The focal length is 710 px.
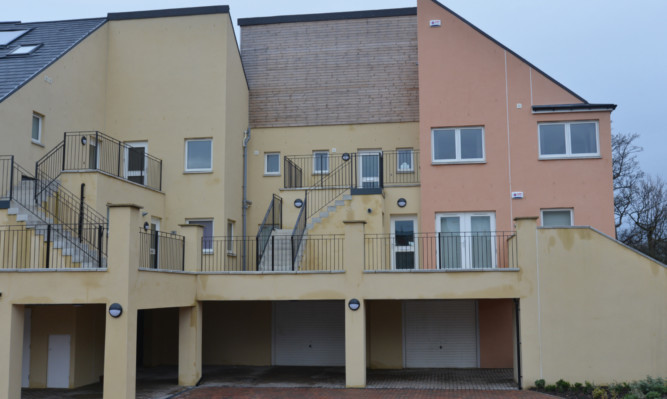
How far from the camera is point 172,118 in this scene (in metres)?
22.0

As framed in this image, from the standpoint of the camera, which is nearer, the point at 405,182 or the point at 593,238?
the point at 593,238

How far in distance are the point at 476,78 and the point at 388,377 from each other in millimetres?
8853

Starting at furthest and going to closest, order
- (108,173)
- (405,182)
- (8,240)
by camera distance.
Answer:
1. (405,182)
2. (108,173)
3. (8,240)

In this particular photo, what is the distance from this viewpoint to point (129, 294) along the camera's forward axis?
14.3 metres

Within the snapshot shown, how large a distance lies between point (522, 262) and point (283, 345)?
879 centimetres

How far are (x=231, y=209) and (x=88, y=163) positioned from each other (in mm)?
4461

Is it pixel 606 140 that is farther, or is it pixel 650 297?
pixel 606 140

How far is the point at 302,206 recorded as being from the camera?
21.1m

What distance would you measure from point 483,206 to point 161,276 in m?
9.30

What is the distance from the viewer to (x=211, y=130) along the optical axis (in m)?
21.7

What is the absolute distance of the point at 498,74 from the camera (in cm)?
2062

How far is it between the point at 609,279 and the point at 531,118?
18.0 feet

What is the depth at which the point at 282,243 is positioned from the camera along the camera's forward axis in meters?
20.4

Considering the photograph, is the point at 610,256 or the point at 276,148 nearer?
the point at 610,256

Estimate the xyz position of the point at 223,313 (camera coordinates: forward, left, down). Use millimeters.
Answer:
(22891, 3529, 3657)

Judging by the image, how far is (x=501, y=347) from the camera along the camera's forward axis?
68.9 ft

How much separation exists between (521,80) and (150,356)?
13910mm

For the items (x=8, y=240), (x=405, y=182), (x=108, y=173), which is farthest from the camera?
(x=405, y=182)

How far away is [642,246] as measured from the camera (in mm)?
36469

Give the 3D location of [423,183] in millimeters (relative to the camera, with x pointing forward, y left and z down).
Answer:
(20594, -2597, -462)

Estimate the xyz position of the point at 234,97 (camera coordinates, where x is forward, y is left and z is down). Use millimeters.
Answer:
(22625, 3139, -3234)

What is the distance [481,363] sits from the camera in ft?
69.2
